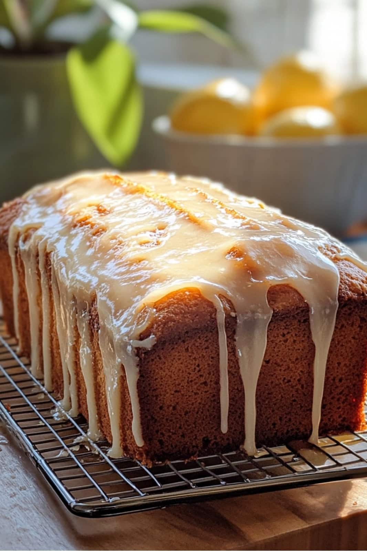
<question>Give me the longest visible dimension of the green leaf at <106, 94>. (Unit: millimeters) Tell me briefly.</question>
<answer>Along its longest axis, the green leaf at <106, 94> measures 122 mm.</answer>
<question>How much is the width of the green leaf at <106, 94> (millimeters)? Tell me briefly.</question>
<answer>The physical width of the green leaf at <106, 94> comes out to 62 mm.</answer>
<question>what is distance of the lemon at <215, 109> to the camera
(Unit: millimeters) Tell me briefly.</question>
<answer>The lemon at <215, 109> appears at a camera distance of 1028 mm.</answer>
